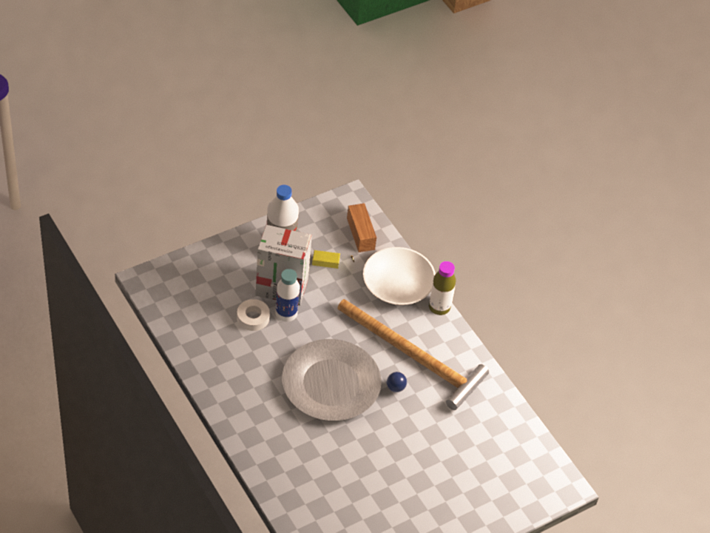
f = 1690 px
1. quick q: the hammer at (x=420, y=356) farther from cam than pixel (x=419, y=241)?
No
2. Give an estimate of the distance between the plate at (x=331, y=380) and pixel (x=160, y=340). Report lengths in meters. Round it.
0.3m
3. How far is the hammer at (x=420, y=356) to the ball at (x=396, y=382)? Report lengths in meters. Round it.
0.1m
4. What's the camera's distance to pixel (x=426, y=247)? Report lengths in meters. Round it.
4.6m
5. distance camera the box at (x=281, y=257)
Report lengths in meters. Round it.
3.3m
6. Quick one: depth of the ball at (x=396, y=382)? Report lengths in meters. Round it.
3.2m
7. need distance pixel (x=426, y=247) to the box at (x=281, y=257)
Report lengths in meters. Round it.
1.3m
